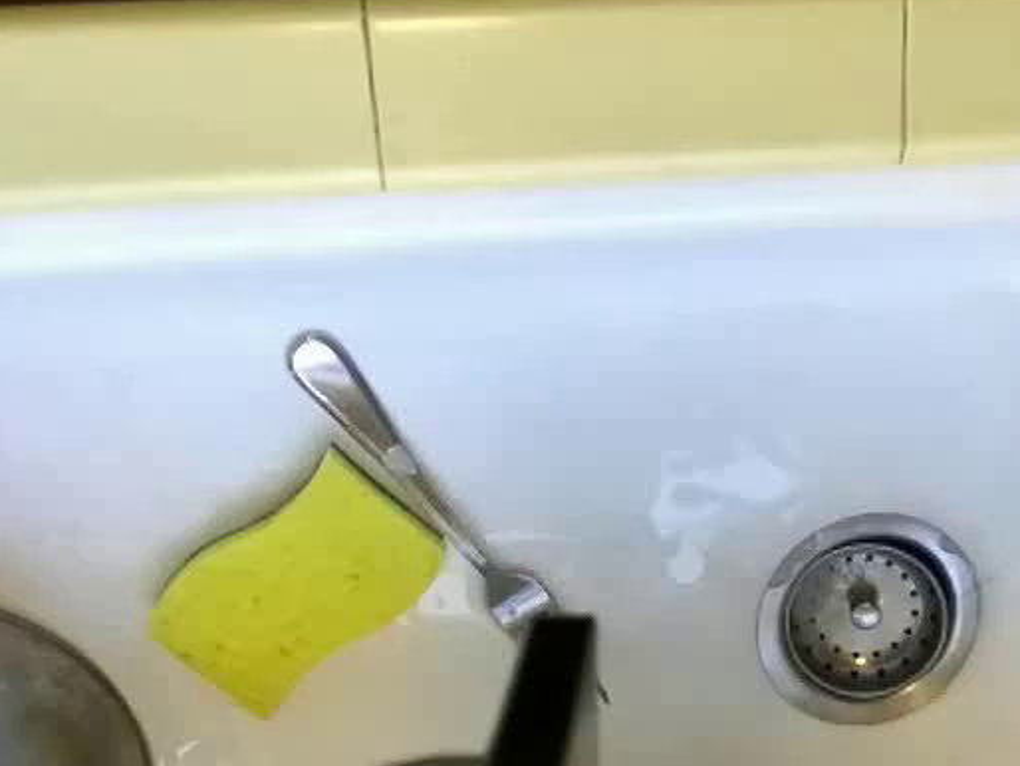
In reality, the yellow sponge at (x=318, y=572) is 66 mm wide.
